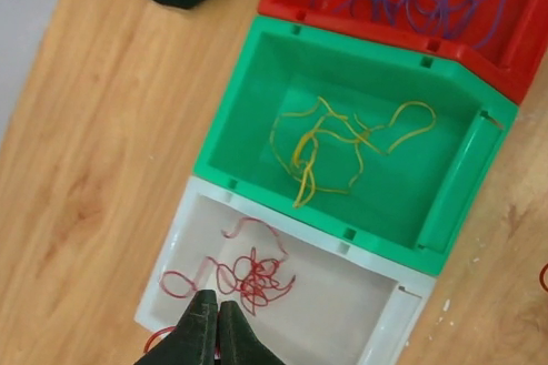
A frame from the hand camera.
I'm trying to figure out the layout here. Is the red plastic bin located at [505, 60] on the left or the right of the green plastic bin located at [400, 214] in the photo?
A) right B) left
A
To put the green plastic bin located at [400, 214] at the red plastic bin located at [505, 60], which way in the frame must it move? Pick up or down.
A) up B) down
A
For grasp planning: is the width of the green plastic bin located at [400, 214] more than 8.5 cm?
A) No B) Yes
B
